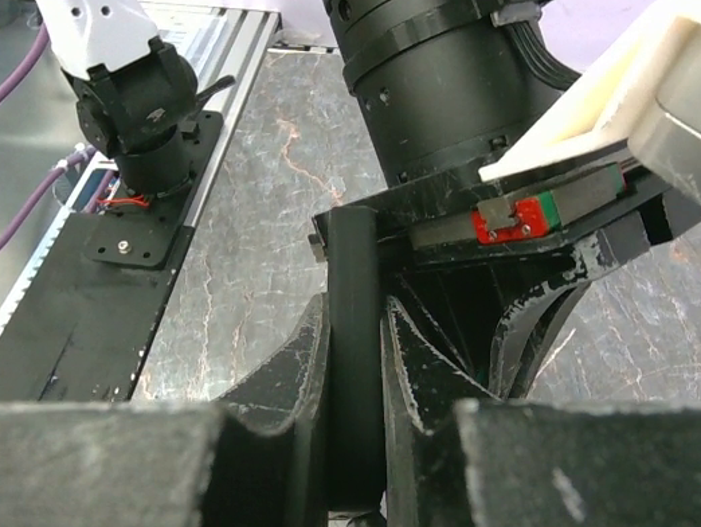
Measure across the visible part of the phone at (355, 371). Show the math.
Actual size ≈ 6.9 cm
Edge pixels: (355, 203), (355, 510)
Size in pixels = 510 − 203 = 307 px
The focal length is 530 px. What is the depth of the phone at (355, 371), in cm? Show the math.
Depth = focal length × actual size / size in pixels = 530 × 6.9 / 307 = 11.9 cm
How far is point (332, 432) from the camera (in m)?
0.10
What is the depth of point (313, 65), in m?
0.63
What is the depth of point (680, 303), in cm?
43.9
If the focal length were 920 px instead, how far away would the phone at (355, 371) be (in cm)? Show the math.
Depth = focal length × actual size / size in pixels = 920 × 6.9 / 307 = 20.7 cm
